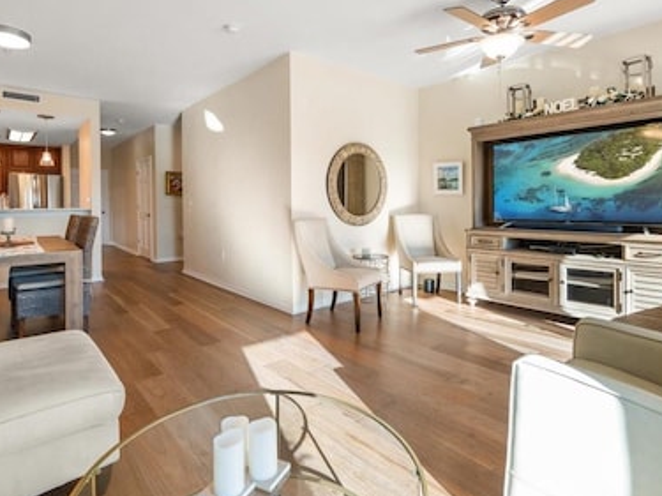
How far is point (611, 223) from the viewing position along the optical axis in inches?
135

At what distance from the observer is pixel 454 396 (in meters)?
2.32

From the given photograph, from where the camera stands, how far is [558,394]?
3.76 ft

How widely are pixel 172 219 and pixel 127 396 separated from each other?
5240 millimetres

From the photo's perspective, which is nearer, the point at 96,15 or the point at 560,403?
the point at 560,403

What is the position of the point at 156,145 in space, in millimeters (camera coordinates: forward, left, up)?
(6725, 3196, 1908)

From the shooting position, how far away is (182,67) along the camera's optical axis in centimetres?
390

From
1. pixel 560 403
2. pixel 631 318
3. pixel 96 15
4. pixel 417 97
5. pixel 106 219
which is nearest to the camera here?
pixel 560 403

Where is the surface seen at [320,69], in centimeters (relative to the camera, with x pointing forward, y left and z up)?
(387, 12, 191)

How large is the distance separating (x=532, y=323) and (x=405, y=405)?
1.98 meters

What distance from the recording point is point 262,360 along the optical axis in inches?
109

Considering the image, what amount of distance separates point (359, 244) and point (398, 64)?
6.70ft

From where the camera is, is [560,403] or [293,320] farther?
[293,320]

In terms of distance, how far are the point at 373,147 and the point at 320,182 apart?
0.94 m

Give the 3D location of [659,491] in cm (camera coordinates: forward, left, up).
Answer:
(102, -78, -57)

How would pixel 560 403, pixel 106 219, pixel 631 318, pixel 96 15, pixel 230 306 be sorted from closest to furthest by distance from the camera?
pixel 560 403 → pixel 96 15 → pixel 631 318 → pixel 230 306 → pixel 106 219

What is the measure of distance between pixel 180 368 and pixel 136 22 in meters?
2.67

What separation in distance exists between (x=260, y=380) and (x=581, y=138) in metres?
3.42

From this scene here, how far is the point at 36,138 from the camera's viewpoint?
23.3 feet

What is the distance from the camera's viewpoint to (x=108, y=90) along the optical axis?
4.69 m

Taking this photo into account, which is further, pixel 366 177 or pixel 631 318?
pixel 366 177

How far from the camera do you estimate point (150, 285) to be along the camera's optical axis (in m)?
5.06

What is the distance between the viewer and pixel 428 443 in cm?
190
